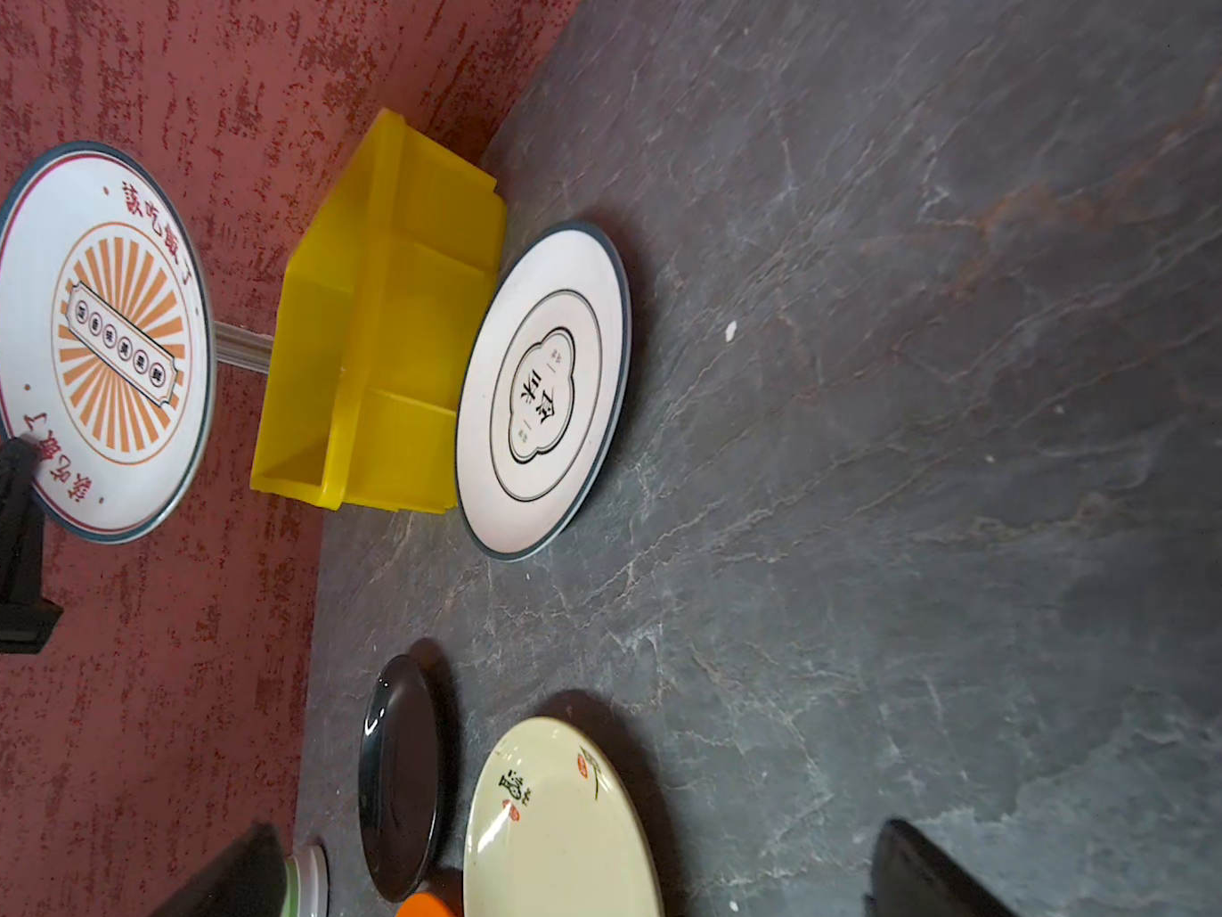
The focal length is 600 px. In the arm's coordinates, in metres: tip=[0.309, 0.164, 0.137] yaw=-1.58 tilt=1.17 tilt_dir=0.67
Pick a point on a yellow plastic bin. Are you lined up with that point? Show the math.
Yellow plastic bin: pixel (396, 257)
Going straight down, the gripper lands at: (946, 808)
Error right in the picture: about -0.237 m
Error up in the picture: about 0.297 m
Picture right, in the arm's axes = (cos(yaw), sin(yaw)) = (cos(-1.58), sin(-1.58)) = (-0.009, -1.000)
Picture up, in the arm's axes = (-sin(yaw), cos(yaw)) = (1.000, -0.009)
Move = error right * picture right + error up * picture up = -0.237 * (-0.009, -1.000) + 0.297 * (1.000, -0.009) = (0.299, 0.234) m
Goal = tip + move = (0.309, 0.164) + (0.299, 0.234) = (0.608, 0.398) m
Distance to move = sqrt(0.299^2 + 0.234^2) = 0.380 m
Lined up (within 0.02 m)? 0.380 >= 0.02, so no
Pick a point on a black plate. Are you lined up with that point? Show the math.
Black plate: pixel (403, 770)
Going straight down, the gripper lands at: (946, 808)
Error right in the picture: about -0.366 m
Error up in the picture: about -0.001 m
Picture right, in the arm's axes = (cos(yaw), sin(yaw)) = (cos(-1.58), sin(-1.58)) = (-0.009, -1.000)
Picture up, in the arm's axes = (-sin(yaw), cos(yaw)) = (1.000, -0.009)
Move = error right * picture right + error up * picture up = -0.366 * (-0.009, -1.000) + (-0.001) * (1.000, -0.009) = (0.002, 0.366) m
Goal = tip + move = (0.309, 0.164) + (0.002, 0.366) = (0.311, 0.530) m
Distance to move = sqrt(0.002^2 + 0.366^2) = 0.366 m
Lined up (within 0.02 m)? 0.366 >= 0.02, so no
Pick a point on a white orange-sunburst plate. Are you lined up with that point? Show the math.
White orange-sunburst plate: pixel (93, 317)
Going straight down, the gripper lands at: (946, 808)
Error right in the picture: about -0.262 m
Error up in the picture: about 0.211 m
Picture right, in the arm's axes = (cos(yaw), sin(yaw)) = (cos(-1.58), sin(-1.58)) = (-0.009, -1.000)
Picture up, in the arm's axes = (-sin(yaw), cos(yaw)) = (1.000, -0.009)
Move = error right * picture right + error up * picture up = -0.262 * (-0.009, -1.000) + 0.211 * (1.000, -0.009) = (0.213, 0.260) m
Goal = tip + move = (0.309, 0.164) + (0.213, 0.260) = (0.522, 0.424) m
Distance to move = sqrt(0.213^2 + 0.260^2) = 0.336 m
Lined up (within 0.02 m)? 0.336 >= 0.02, so no
